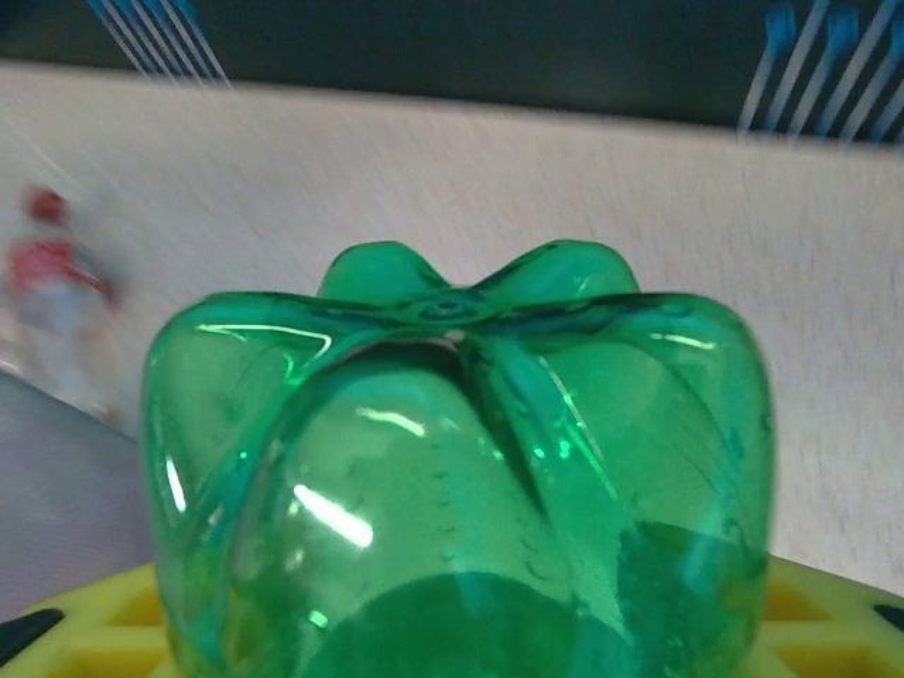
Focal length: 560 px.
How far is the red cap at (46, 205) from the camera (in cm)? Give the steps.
True size ≈ 3.2 cm
Edge pixels: (41, 222), (51, 190)
Size in the image = √((51 − 41)² + (222 − 190)²) = 34 px
Distance from the camera = focal length × true size ÷ size in the image = 560 × 3.2 ÷ 34 = 52.7 cm
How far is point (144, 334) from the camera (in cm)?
44.7
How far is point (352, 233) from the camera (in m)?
0.457
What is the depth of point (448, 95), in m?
0.501
